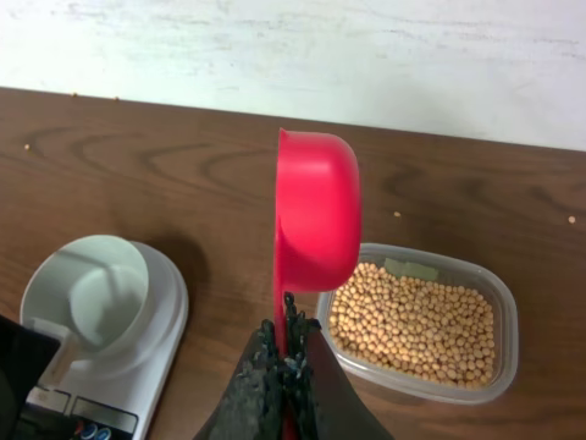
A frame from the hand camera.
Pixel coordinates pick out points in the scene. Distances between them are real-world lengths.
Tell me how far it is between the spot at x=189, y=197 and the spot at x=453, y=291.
12.7 in
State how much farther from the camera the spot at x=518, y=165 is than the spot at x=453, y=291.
5.1 in
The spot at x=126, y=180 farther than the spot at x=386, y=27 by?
3.9 in
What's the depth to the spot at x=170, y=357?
15.1 in
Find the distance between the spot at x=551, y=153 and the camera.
20.1 in
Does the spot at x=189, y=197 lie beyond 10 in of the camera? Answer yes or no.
yes
